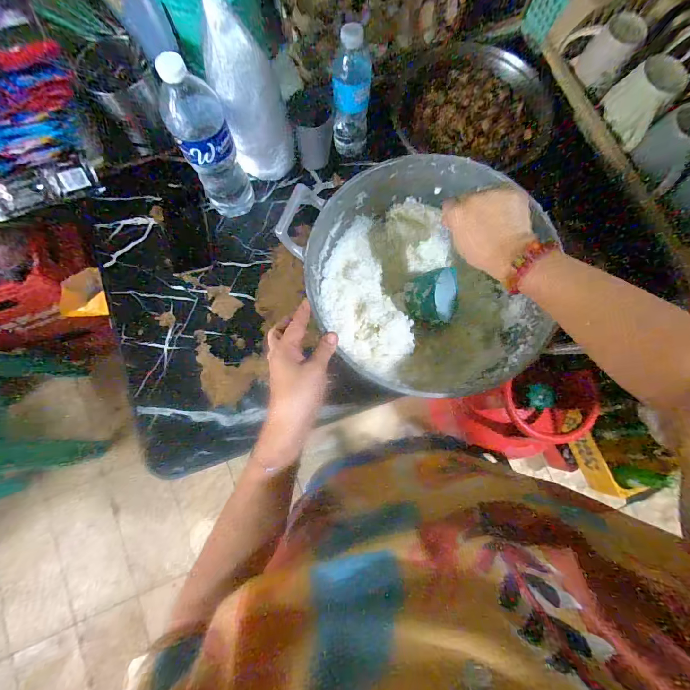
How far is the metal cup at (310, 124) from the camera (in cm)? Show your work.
Endpoints: (305, 87), (322, 169)
Real size ≈ 15.0 cm
Size in the image = √((322 − 305)² + (169 − 87)²) = 84 px
Focal length ≈ 360 px
Distance = focal length × real size ÷ size in the image = 360 × 15.0 ÷ 84 = 64.3 cm
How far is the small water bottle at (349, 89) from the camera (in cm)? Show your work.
Endpoints: (352, 22), (352, 157)
Real size ≈ 22.8 cm
Size in the image = 157 − 22 = 135 px
Distance = focal length × real size ÷ size in the image = 360 × 22.8 ÷ 135 = 60.8 cm
